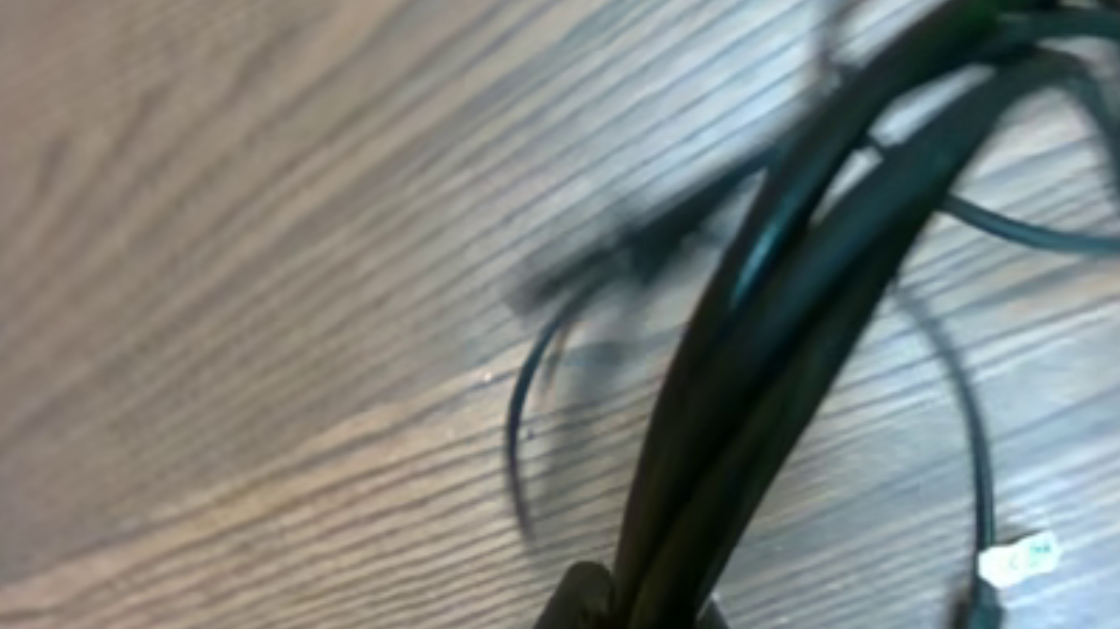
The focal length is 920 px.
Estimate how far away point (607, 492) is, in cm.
25.6
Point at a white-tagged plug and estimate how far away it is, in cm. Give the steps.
Location: (1019, 559)
Endpoints: (981, 573), (1059, 549)
Size in the image = sqrt((1059 - 981)^2 + (573 - 549)^2) = 82 px
True size ≈ 2.1 cm
Depth = focal length * true size / size in the image = 920 * 2.1 / 82 = 23.6 cm
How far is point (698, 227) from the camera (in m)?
0.254
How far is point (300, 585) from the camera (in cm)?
26.8
